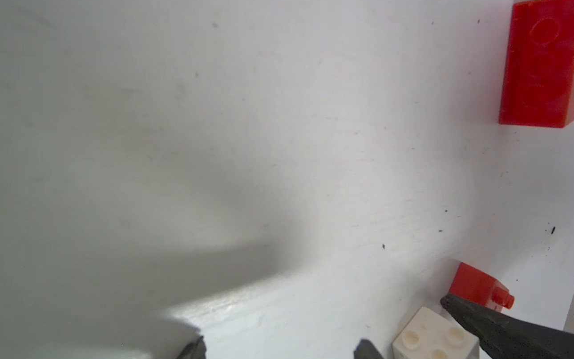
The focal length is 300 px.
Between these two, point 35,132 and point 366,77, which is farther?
point 366,77

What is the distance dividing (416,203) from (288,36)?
104mm

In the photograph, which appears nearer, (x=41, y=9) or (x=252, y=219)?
(x=41, y=9)

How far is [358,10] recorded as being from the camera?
0.104 m

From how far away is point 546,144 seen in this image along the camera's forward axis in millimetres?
261

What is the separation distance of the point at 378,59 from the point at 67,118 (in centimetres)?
10.1

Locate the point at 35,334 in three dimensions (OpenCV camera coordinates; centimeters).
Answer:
(-6.0, 3.5, 6.9)

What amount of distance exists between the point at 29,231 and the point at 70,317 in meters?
0.023

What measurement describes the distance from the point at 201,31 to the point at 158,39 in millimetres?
11

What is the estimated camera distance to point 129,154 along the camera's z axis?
0.073m

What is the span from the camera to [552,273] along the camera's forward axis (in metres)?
0.391

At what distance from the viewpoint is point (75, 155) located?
0.218 feet

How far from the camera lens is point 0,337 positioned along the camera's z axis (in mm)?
65

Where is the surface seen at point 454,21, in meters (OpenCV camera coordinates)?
(0.078, -0.068, 0.142)

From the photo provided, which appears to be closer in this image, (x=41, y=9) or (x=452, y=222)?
(x=41, y=9)

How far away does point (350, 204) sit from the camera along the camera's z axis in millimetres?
123

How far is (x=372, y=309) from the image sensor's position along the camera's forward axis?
151mm

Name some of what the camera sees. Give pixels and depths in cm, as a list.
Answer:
- short red brick (475, 283): 19.8 cm
- long red brick (547, 56): 17.3 cm
- white brick (435, 353): 16.0 cm
